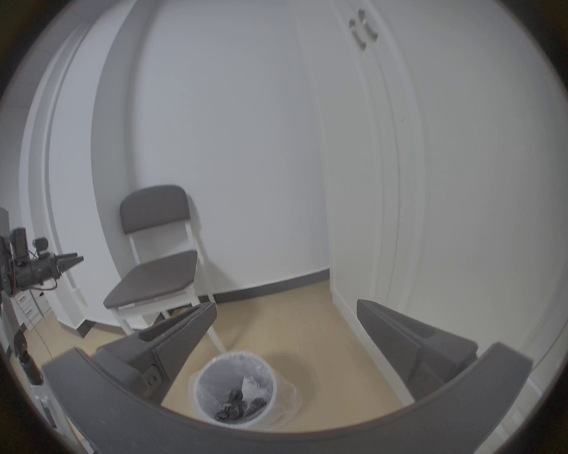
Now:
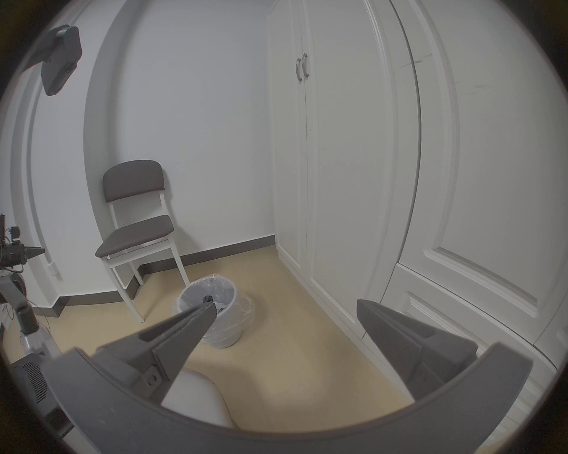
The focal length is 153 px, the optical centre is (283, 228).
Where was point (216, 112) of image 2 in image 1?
[247, 120]
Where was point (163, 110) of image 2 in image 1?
[183, 125]
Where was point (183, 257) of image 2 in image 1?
[216, 295]
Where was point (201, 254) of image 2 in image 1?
[237, 293]
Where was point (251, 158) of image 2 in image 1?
[296, 175]
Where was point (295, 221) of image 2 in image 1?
[367, 270]
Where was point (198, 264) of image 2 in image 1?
[233, 303]
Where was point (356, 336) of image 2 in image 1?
out of view
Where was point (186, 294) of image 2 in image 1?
[208, 375]
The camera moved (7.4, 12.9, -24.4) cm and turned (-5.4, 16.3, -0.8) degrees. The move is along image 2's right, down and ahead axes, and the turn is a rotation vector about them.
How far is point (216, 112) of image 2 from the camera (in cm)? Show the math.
Match in image 1: (247, 120)
Lens distortion: too large to triangulate
Estimated depth ≈ 81.1 cm
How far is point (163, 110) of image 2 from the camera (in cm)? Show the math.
Match in image 1: (183, 125)
Lens distortion: too large to triangulate
Estimated depth ≈ 65.4 cm
